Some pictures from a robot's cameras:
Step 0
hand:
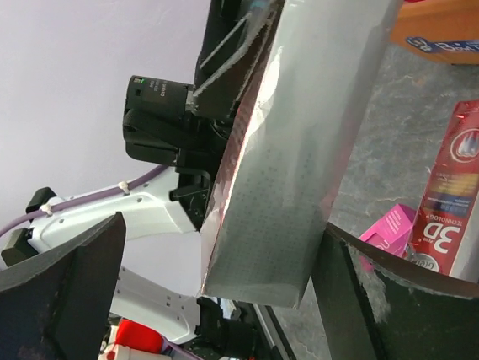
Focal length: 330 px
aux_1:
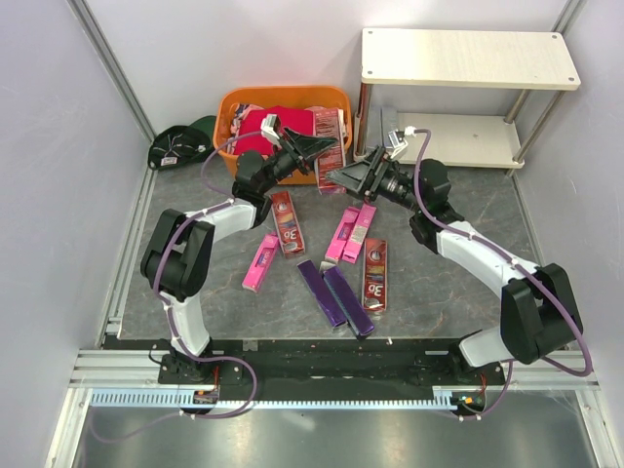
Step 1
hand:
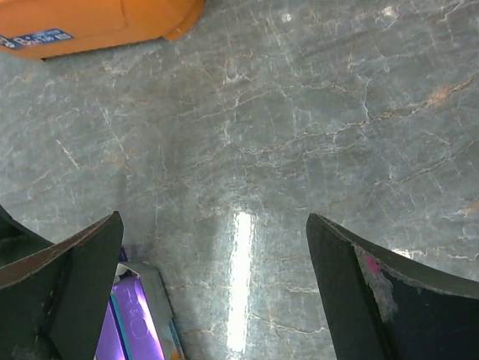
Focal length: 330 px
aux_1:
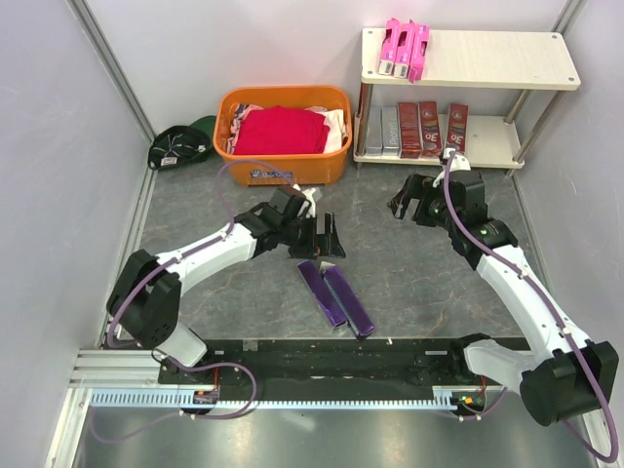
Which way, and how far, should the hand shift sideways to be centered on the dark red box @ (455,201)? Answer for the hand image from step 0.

Right 23.5 centimetres

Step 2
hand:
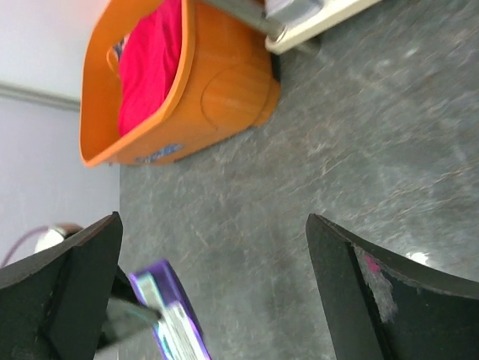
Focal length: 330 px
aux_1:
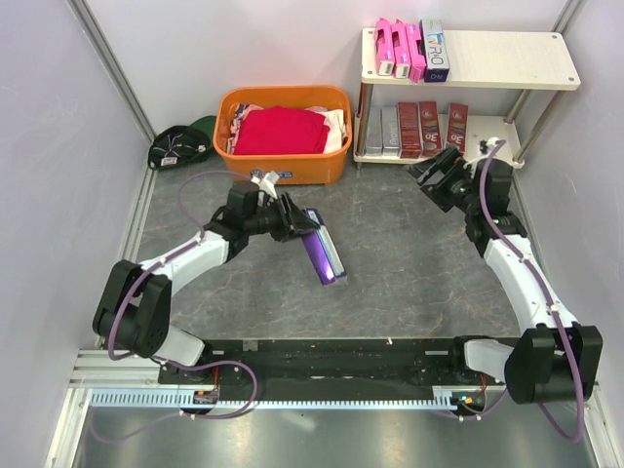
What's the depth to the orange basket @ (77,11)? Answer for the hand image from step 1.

Approximately 33.9 centimetres

